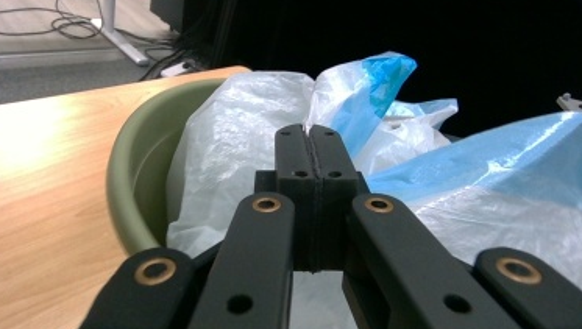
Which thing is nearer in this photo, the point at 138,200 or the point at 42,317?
the point at 138,200

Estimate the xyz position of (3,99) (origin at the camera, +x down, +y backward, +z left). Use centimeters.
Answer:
(-24.9, -125.2, 109.1)

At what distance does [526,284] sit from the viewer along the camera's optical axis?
2.19 inches

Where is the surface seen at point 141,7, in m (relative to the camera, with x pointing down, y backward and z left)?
(-1.099, -2.322, 1.044)

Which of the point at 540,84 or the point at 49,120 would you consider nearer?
the point at 49,120

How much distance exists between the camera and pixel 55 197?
0.352 meters

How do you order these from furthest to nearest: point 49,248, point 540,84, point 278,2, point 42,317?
point 278,2, point 540,84, point 49,248, point 42,317

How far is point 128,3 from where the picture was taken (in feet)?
7.468

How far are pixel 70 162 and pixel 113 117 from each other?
109 millimetres

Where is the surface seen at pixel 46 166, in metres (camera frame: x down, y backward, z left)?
(0.002, -0.378, 0.280)

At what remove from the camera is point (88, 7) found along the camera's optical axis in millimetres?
1997

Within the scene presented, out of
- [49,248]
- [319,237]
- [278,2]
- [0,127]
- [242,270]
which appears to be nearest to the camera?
[242,270]

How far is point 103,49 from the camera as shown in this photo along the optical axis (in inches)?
69.22

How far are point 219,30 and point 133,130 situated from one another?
157.7 cm

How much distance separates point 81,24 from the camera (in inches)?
73.07

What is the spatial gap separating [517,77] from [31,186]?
1227 mm

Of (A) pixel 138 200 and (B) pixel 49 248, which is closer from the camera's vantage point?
(A) pixel 138 200

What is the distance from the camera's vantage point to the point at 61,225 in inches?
13.06

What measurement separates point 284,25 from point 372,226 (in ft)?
5.328

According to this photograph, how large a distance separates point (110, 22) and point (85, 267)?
1914 millimetres

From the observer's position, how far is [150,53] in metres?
1.887

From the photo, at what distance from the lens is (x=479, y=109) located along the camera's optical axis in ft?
3.732

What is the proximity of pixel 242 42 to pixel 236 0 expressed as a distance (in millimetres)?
207
